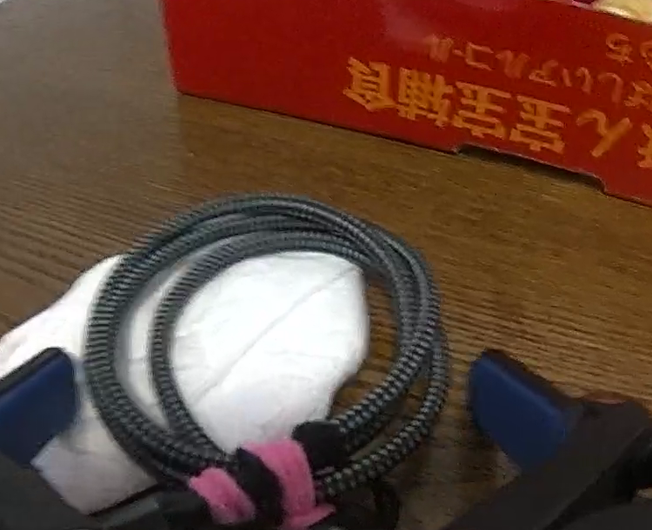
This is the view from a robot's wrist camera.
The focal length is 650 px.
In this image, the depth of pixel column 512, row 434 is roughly 11.6 cm.
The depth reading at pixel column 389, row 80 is 23.4 cm.
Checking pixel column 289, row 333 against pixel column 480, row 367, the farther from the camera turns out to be pixel column 289, row 333.
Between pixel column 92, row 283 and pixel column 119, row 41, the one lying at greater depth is pixel column 119, row 41.
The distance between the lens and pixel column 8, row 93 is 29.5 cm.
